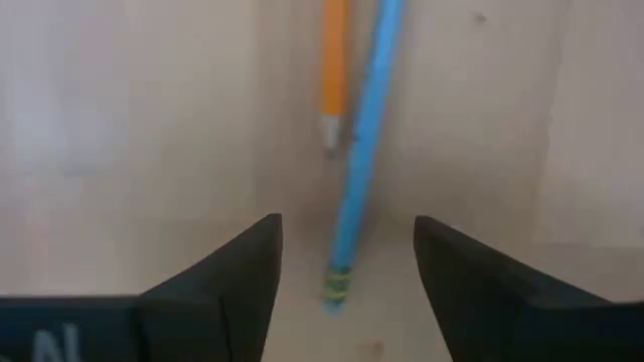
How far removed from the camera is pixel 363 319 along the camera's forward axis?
4.42 inches

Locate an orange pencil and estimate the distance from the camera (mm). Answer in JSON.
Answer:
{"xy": [334, 69], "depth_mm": 98}

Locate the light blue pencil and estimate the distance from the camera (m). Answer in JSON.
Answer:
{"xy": [364, 151], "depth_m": 0.102}

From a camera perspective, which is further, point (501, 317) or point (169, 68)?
point (169, 68)

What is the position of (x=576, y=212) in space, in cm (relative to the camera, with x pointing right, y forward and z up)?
(8.1, 10.4, -1.0)

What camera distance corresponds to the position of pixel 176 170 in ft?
0.355

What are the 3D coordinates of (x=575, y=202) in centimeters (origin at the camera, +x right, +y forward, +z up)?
(8.1, 10.3, -0.7)

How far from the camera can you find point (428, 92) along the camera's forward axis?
0.330ft

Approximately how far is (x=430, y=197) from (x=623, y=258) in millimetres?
66

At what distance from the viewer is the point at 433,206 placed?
10.6 centimetres

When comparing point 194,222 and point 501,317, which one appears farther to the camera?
point 194,222

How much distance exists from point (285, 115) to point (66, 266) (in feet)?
0.314

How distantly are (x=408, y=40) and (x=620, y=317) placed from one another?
3.29 inches

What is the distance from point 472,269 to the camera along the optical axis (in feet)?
0.243

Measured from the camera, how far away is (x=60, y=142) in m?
0.109

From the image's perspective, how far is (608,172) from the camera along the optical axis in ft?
0.333

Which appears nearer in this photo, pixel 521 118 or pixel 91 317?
pixel 91 317

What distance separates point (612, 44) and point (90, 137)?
0.546 feet

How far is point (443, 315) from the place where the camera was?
8.7 cm
